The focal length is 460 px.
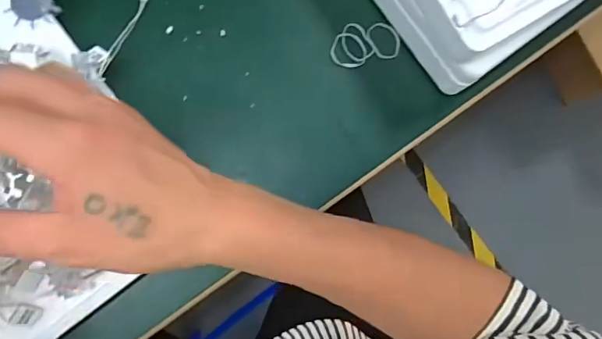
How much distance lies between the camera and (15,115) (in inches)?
7.78

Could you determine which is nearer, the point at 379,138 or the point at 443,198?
the point at 379,138

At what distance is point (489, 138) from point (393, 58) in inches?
33.20

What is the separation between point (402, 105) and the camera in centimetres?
40.5

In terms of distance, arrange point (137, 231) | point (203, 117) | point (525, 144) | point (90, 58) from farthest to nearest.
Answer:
point (525, 144), point (203, 117), point (90, 58), point (137, 231)

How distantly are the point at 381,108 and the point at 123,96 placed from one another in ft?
0.698

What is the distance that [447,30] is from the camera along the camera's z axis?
326 millimetres

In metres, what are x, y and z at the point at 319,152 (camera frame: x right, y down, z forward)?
(0.016, -0.014, 0.399)

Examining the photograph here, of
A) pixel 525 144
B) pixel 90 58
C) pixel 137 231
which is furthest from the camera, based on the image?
pixel 525 144

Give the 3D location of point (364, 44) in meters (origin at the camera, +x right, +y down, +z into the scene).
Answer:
(0.054, -0.106, 0.393)

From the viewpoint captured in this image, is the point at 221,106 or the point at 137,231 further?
the point at 221,106

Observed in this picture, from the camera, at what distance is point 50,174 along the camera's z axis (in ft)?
0.665

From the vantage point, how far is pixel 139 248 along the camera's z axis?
0.711 feet

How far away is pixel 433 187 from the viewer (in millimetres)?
1144

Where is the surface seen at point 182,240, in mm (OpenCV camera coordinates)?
(-57, 34, 223)

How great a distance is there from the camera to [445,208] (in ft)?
3.706

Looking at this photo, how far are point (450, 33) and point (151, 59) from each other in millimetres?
229

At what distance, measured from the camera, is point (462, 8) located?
0.309m

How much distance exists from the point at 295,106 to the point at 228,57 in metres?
0.068

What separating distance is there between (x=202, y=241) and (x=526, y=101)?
40.92 inches

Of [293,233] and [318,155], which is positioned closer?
[293,233]

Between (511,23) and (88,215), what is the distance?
0.950 feet

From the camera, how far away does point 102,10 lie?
365 mm
